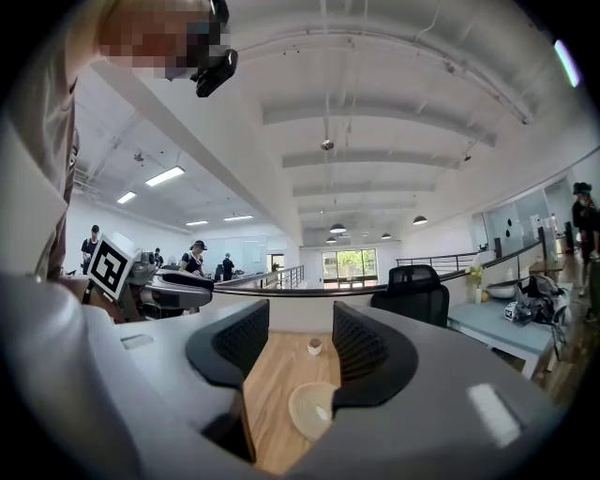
The camera depth at point (379, 202) is 18 feet.
From where the picture was taken, point (359, 142) is about 9 feet away.
Comparing how far point (173, 275) and point (254, 181) are from the camera, the farther is point (254, 181).
The Euclidean distance from point (173, 275) to point (417, 179) measures 20 feet.
The photo places point (214, 226) at a depth of 20 feet.
